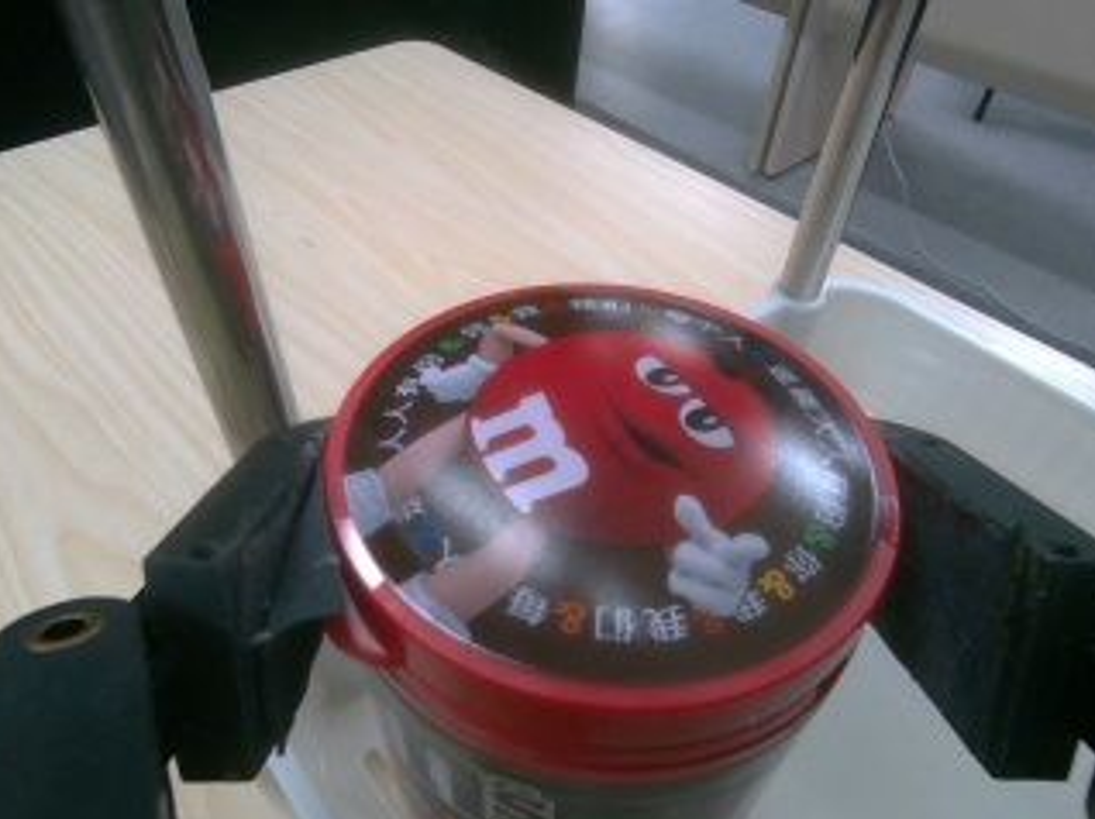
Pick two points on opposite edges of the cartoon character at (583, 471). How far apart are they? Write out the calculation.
Actual span ≈ 4.4 cm
Opposite edges: (350, 490), (768, 457)
Span in the image = √((768 - 350)² + (490 - 457)²) = 419 px
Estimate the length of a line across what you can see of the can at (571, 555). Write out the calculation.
Actual span ≈ 5.4 cm
Opposite edges: (342, 555), (893, 555)
Span in the image = 893 - 342 = 551 px
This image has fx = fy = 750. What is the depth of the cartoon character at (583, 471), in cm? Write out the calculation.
Distance from the camera = focal length · actual span / span in the image = 750 · 4.4 / 419 = 7.9 cm
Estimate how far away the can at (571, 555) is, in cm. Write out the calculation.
Distance from the camera = focal length · actual span / span in the image = 750 · 5.4 / 551 = 7.4 cm
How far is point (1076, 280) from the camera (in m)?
1.506
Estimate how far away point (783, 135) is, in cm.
167.7
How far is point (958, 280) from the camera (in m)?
1.496
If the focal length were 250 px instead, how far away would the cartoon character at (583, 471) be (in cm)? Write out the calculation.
Distance from the camera = focal length · actual span / span in the image = 250 · 4.4 / 419 = 2.6 cm
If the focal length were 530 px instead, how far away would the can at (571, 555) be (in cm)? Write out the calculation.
Distance from the camera = focal length · actual span / span in the image = 530 · 5.4 / 551 = 5.2 cm
